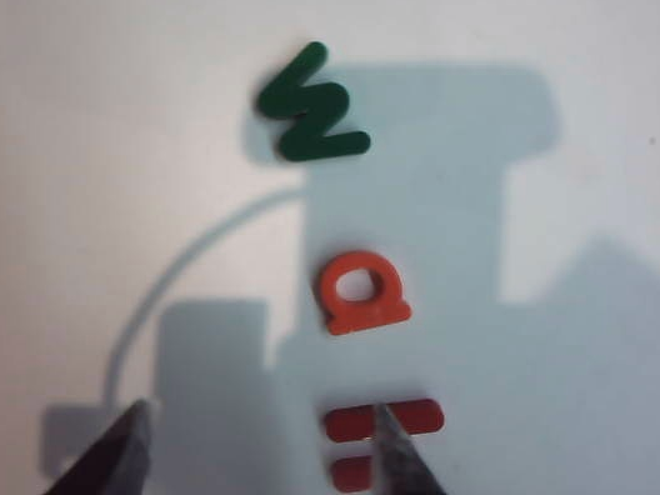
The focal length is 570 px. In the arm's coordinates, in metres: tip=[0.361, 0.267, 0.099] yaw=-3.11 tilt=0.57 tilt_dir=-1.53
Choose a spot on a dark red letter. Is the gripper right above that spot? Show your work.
Dark red letter: pixel (354, 424)
Where the gripper would land: (284, 330)
Error right in the picture ≈ 0.020 m
Error up in the picture ≈ -0.024 m
Picture right, in the arm's axes = (cos(yaw), sin(yaw)) = (cos(-3.11), sin(-3.11)) = (-1.000, -0.032)
Picture up, in the arm's axes = (-sin(yaw), cos(yaw)) = (0.032, -1.000)
Move = error right × picture right + error up × picture up = 0.020 × (-1.000, -0.032) + (-0.024) × (0.032, -1.000) = (-0.021, 0.023) m
Target = tip + move = (0.361, 0.267) + (-0.021, 0.023) = (0.340, 0.290) m
Distance to move = √((-0.021)² + 0.023²) = 0.031 m
Lined up (within 0.02 m)? 0.031 ≥ 0.02, so no
